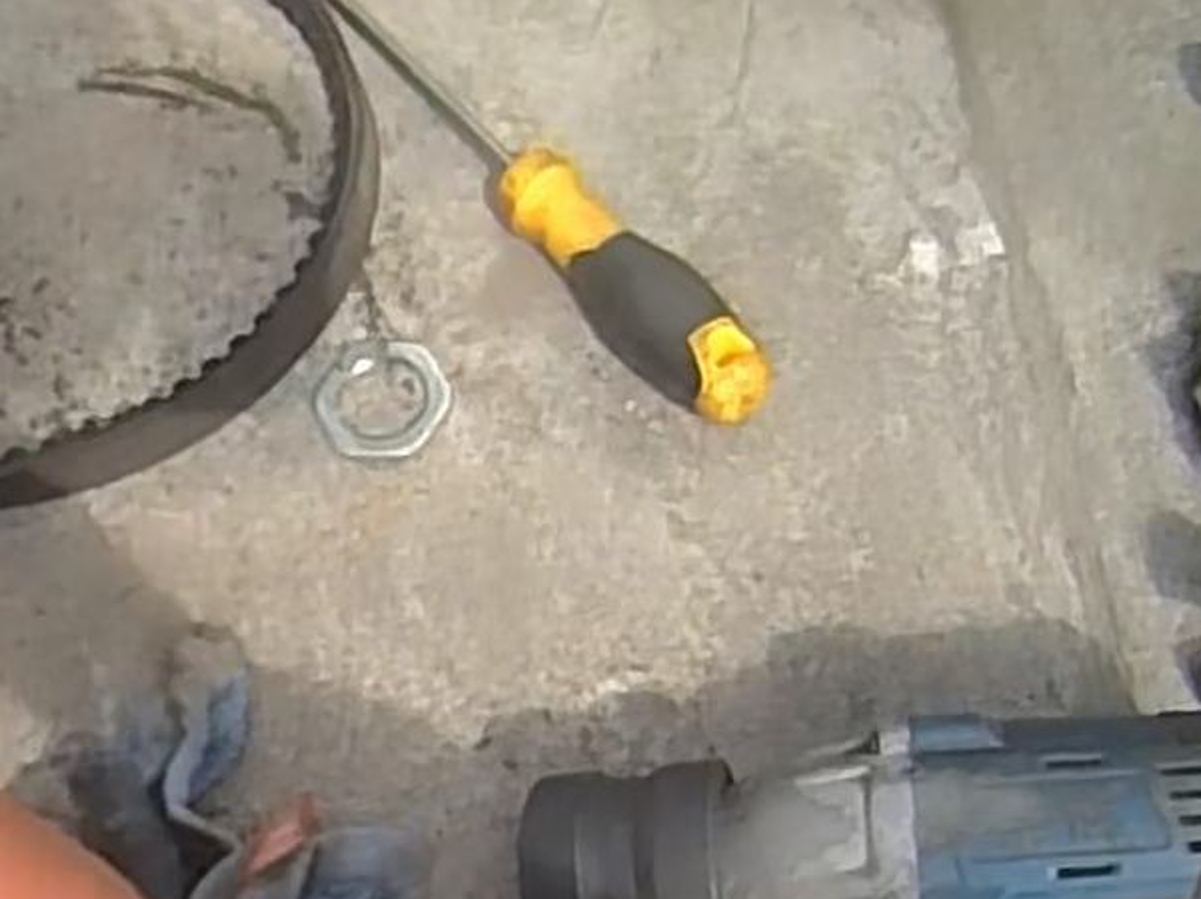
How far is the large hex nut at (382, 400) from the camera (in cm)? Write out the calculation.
Opposite edges: (312, 400), (454, 400)
Real span: about 4.4 cm
Span in the image = 454 - 312 = 142 px
Focal length: about 1500 px
Depth = focal length * real span / span in the image = 1500 * 4.4 / 142 = 46.5 cm
